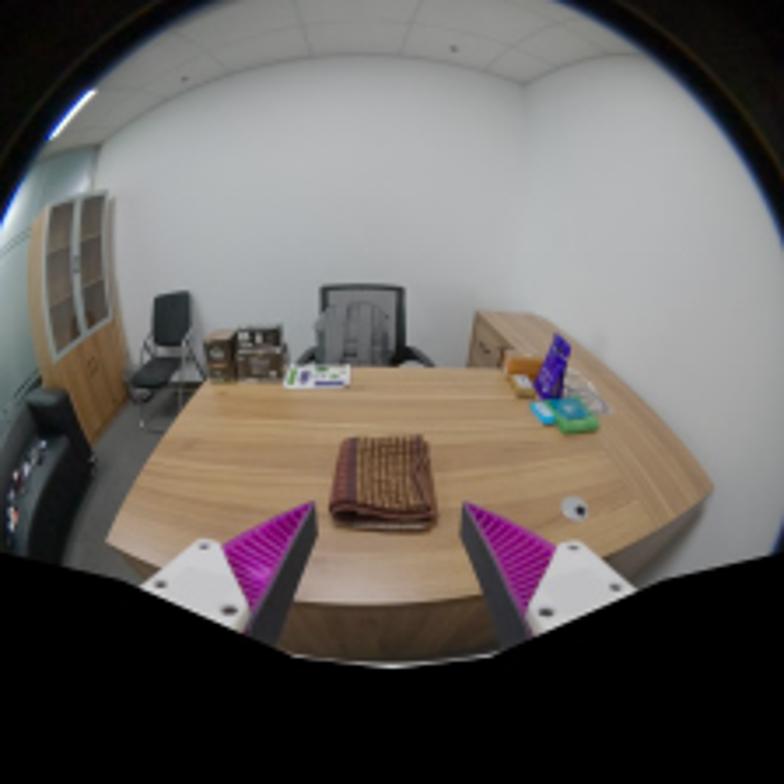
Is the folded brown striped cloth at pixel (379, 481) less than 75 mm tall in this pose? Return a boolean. true
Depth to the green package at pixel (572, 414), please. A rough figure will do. 744 mm
